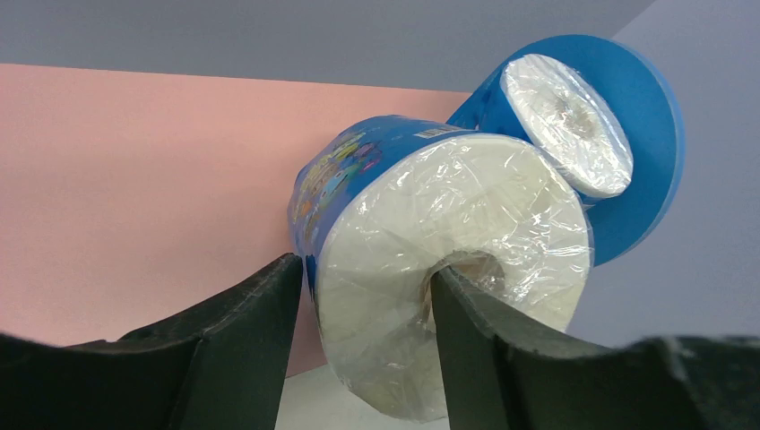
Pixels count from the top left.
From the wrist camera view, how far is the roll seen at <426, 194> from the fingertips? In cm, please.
Approximately 4 cm

